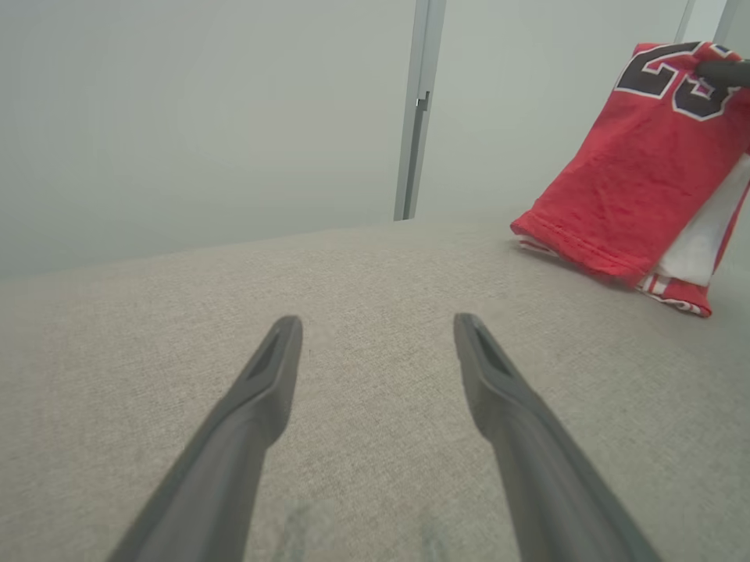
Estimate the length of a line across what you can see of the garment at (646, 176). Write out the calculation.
Real size ≈ 20.0 cm
Endpoints: (607, 277), (699, 42)
Size in the image = √((699 - 607)² + (277 - 42)²) = 252 px
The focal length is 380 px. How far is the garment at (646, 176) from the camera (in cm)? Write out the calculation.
Depth = focal length · real size / size in the image = 380 · 20.0 / 252 = 30.2 cm
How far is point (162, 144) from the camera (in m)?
0.548
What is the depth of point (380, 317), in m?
0.251
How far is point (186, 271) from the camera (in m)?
0.305
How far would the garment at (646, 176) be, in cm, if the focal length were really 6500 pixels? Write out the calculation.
Depth = focal length · real size / size in the image = 6500 · 20.0 / 252 = 515.9 cm
